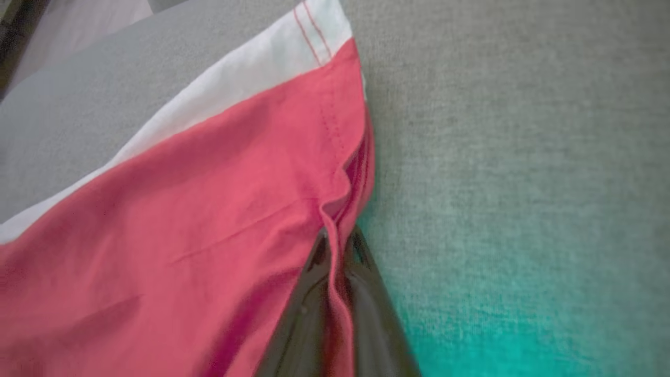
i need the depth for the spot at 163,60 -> 19.4 cm.
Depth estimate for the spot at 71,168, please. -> 19.1 cm.
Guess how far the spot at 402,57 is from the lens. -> 12.7 cm.
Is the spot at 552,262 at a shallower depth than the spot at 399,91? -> Yes.
